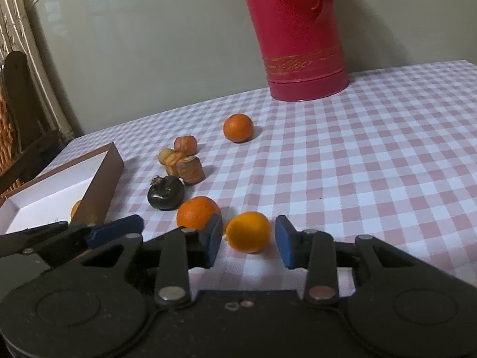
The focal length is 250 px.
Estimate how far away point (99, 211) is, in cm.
27.1
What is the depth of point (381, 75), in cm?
42.8
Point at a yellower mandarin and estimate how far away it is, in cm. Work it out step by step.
Position in the image: (248, 231)
Edges: (248, 211), (248, 253)
Size in the image = 253 - 211 = 42 px
Physical size ≈ 3.1 cm
Distance from the camera = focal length × physical size / size in the image = 250 × 3.1 / 42 = 18.5 cm
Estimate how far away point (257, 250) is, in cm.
17.7
